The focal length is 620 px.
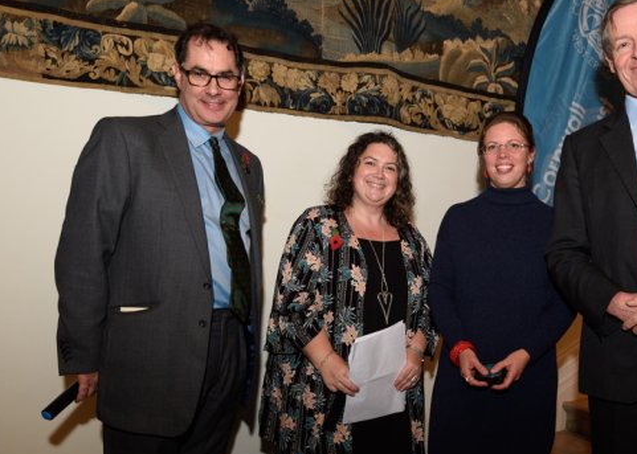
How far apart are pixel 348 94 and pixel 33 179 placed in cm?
122

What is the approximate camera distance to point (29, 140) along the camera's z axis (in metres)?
2.30

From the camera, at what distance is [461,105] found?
2875mm

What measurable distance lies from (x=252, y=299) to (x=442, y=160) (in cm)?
138

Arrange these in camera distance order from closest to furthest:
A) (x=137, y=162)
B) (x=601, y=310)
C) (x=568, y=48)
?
(x=601, y=310) < (x=137, y=162) < (x=568, y=48)

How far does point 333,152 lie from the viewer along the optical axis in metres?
2.69

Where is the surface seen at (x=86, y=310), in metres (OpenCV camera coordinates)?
(-0.60, 0.22, 1.72)

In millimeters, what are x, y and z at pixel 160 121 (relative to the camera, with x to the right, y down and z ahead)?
(-443, -298, 1897)

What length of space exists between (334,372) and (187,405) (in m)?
0.42

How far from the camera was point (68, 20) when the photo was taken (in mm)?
2284

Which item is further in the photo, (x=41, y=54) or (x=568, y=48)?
(x=568, y=48)

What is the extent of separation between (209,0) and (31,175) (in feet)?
2.94

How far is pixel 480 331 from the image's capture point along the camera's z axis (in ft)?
5.91

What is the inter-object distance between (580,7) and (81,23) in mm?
2256

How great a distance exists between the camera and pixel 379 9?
272cm

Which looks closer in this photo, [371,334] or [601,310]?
[601,310]

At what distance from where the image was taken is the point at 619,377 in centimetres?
142

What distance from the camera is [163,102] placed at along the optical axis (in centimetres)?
244

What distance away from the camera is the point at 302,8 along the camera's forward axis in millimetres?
2592

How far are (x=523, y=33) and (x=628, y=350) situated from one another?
2009mm

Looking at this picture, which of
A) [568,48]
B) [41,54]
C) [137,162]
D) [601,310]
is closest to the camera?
[601,310]

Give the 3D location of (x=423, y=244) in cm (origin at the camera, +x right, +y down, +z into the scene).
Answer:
(36, 6, 211)
